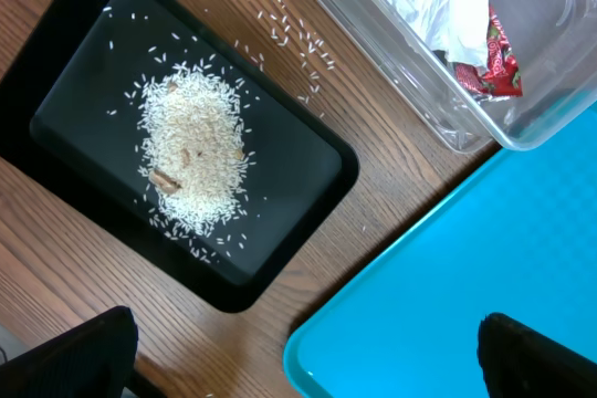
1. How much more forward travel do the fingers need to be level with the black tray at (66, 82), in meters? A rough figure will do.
0.26
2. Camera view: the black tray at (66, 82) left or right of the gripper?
left
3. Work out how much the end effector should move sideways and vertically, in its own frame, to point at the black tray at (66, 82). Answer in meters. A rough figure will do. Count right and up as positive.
-0.22, 0.03
